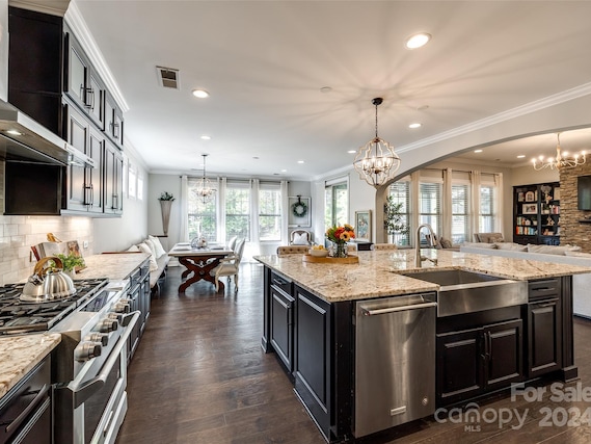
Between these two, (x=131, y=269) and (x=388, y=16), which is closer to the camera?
(x=388, y=16)

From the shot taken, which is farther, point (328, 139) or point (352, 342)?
point (328, 139)

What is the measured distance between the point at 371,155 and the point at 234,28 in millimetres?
4381

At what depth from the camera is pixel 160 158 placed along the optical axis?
6.41 meters

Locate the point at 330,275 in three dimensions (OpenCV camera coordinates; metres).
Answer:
(0.27, 0.41, 2.17)

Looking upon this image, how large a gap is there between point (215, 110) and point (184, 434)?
332 cm

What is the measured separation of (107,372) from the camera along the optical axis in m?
1.25

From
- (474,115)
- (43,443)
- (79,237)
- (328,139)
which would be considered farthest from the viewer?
(328,139)

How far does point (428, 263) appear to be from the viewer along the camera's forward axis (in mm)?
2678

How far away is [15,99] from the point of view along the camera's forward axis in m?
1.68

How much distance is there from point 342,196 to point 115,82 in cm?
641

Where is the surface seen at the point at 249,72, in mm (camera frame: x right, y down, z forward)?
(-438, -1420, 2648)

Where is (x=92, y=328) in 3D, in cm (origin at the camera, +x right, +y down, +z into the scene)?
(-94, 49, 126)

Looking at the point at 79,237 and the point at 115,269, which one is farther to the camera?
the point at 79,237

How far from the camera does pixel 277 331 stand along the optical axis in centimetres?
258

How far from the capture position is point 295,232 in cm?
892

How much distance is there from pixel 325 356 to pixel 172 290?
14.2 ft

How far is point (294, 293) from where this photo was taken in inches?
85.2

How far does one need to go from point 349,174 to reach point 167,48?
5810 millimetres

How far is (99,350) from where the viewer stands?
45.7 inches

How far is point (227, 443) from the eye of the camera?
1689 mm

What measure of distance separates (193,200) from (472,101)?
23.1 feet

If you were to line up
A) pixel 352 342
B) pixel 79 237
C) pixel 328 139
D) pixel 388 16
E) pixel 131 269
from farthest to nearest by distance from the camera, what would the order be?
pixel 328 139 > pixel 79 237 > pixel 131 269 > pixel 388 16 > pixel 352 342
